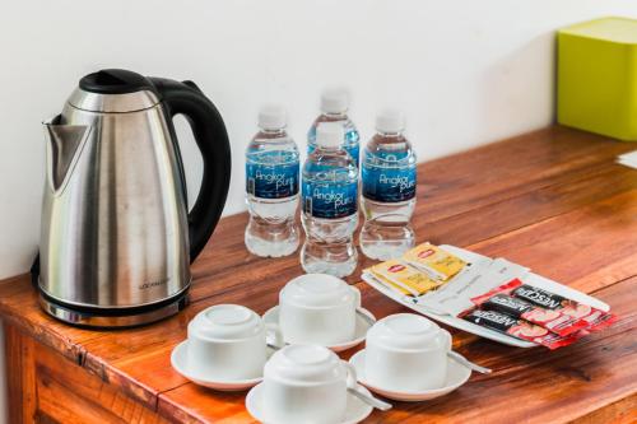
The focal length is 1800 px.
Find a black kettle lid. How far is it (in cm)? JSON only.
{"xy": [115, 82], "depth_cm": 181.4}
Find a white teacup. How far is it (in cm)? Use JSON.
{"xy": [228, 343], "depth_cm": 170.2}
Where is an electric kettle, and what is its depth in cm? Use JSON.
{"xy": [126, 199], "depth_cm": 179.8}
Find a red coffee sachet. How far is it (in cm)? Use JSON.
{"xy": [556, 304], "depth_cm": 183.6}
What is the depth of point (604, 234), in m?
2.098
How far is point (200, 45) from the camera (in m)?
2.066
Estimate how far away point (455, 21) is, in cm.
234.7
